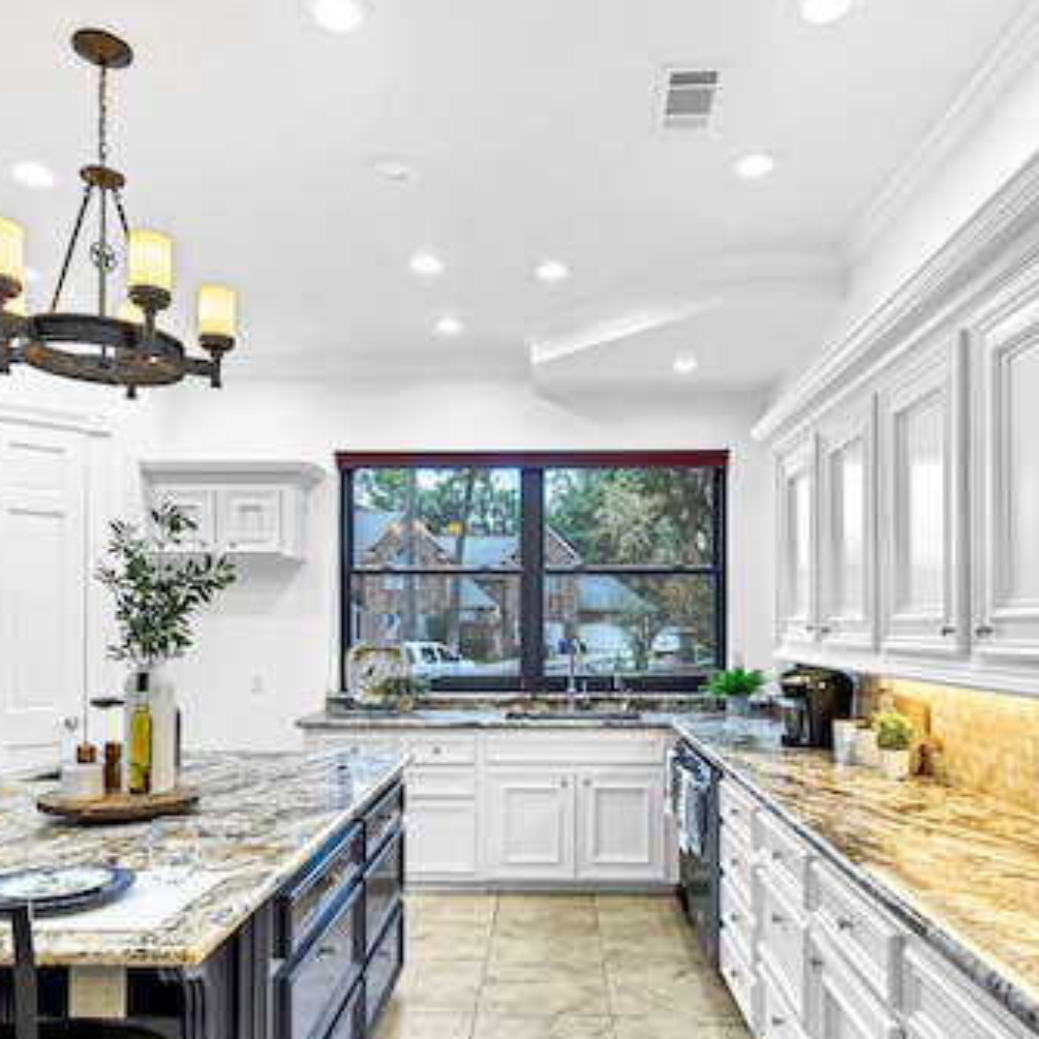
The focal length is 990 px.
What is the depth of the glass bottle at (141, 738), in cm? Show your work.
Endpoints: (139, 668), (138, 795)
Actual span ≈ 34.9 cm
Span in pixels = sqrt((139 - 138)^2 + (795 - 668)^2) = 127 px
Distance from the camera = focal length * actual span / span in pixels = 990 * 34.9 / 127 = 272.1 cm
